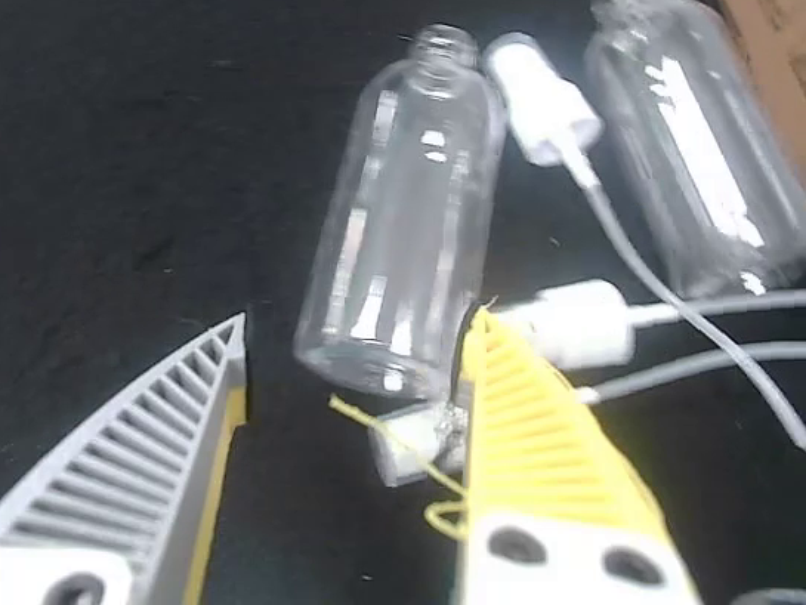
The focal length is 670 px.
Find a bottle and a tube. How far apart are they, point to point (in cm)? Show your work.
Bottle: pixel (405, 234), depth ≈ 18.1 cm
Tube: pixel (715, 360), depth ≈ 19.9 cm
Gap across the image ≈ 10.0 cm
Depth gap = 19.9 − 18.1 = 1.8 cm
Distance = √(gap across the image² + depth gap²) = √(10.0² + 1.8²) = 10.2 cm
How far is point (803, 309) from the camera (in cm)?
20.8
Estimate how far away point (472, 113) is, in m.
0.196
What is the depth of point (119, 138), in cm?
22.7
